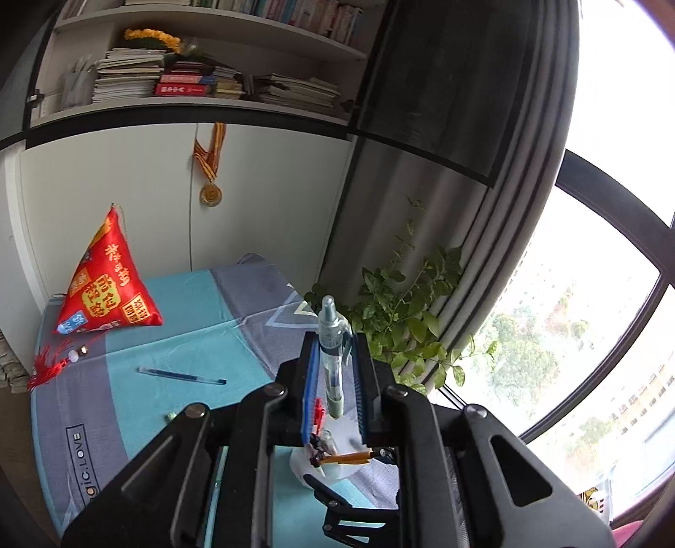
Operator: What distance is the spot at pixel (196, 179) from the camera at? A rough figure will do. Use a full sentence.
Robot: The camera sees the spot at pixel (196, 179) at a depth of 573mm.
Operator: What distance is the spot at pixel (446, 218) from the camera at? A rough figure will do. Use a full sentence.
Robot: The camera sees the spot at pixel (446, 218) at a depth of 728mm.
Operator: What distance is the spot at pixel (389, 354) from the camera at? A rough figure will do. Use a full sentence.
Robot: The camera sees the spot at pixel (389, 354) at a depth of 764mm.
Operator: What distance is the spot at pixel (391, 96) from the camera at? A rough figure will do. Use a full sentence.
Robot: The camera sees the spot at pixel (391, 96) at a depth of 669mm.
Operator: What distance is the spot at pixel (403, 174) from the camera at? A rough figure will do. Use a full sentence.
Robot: The camera sees the spot at pixel (403, 174) at a depth of 788mm.
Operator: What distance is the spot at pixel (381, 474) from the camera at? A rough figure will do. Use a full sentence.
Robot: The camera sees the spot at pixel (381, 474) at a depth of 270mm.
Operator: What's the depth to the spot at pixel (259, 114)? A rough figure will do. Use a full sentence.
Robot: The spot at pixel (259, 114) sits 588mm from the camera.
